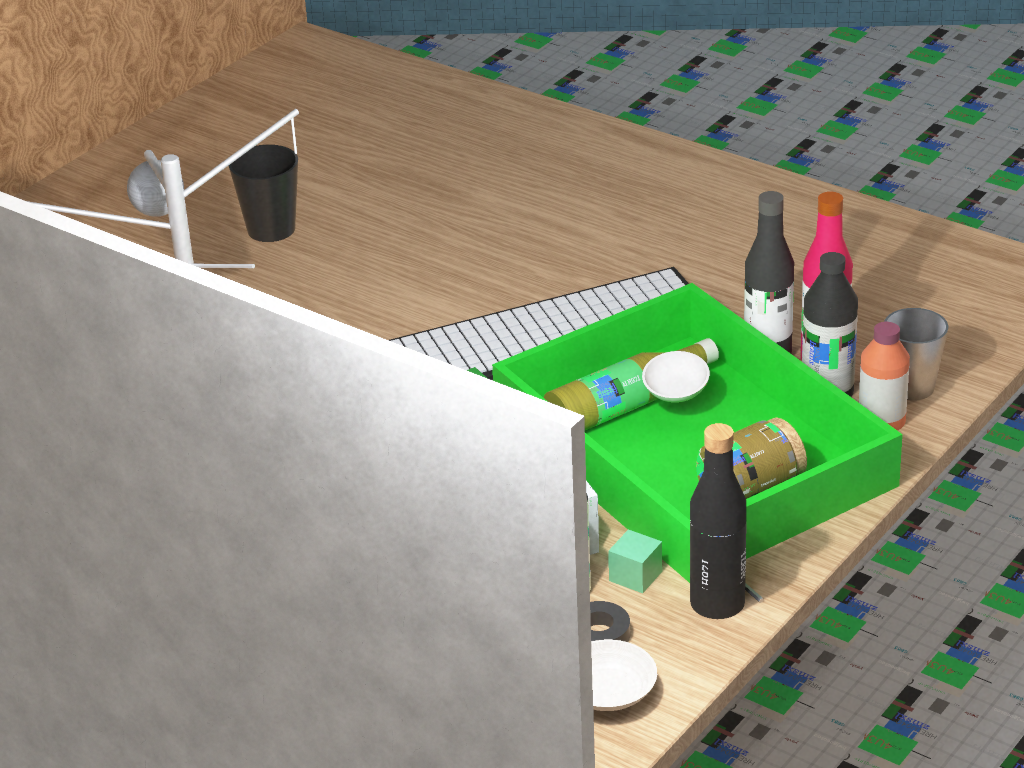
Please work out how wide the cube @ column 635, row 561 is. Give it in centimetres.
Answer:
7cm
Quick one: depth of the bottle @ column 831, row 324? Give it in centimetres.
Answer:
289cm
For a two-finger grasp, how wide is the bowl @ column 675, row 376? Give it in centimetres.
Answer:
8cm
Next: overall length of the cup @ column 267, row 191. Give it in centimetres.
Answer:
11cm
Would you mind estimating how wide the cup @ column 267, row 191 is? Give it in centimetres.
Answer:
7cm
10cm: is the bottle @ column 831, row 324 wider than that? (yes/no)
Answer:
no
